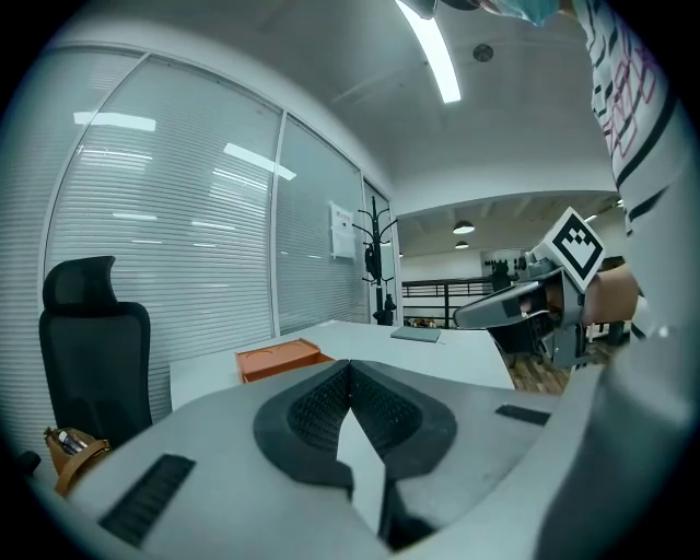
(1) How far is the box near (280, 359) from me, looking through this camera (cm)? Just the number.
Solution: 44.8
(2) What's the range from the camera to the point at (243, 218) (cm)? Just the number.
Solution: 74.7
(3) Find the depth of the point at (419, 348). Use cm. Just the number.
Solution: 60.5
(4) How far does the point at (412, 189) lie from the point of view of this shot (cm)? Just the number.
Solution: 253.5
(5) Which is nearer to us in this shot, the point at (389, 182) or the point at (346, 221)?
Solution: point at (346, 221)
